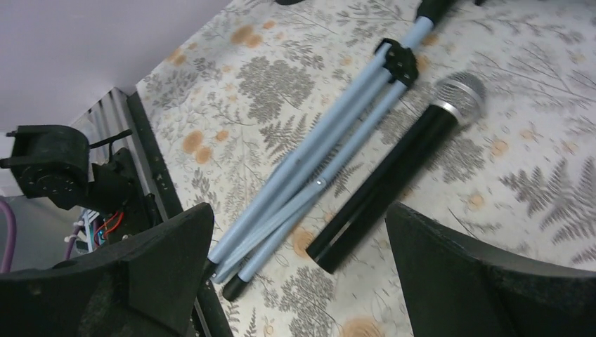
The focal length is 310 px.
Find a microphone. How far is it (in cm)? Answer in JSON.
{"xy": [456, 108], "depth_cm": 27.7}
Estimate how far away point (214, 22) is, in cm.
59.8
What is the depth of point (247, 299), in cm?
32.1
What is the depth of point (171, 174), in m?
0.45
